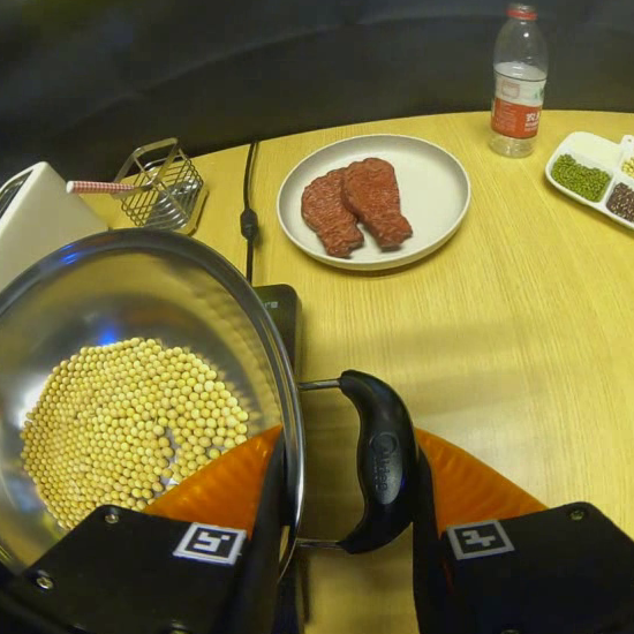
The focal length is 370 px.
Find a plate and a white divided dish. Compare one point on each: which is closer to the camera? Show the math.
Plate: at (430, 171), depth ≈ 41.1 cm
White divided dish: at (598, 153), depth ≈ 36.5 cm
Depths: 36.5 < 41.1
Closer: white divided dish
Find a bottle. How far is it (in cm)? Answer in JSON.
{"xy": [522, 61], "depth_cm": 29.4}
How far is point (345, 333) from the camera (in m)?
0.331
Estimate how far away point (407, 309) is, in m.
0.330
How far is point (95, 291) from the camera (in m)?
0.211
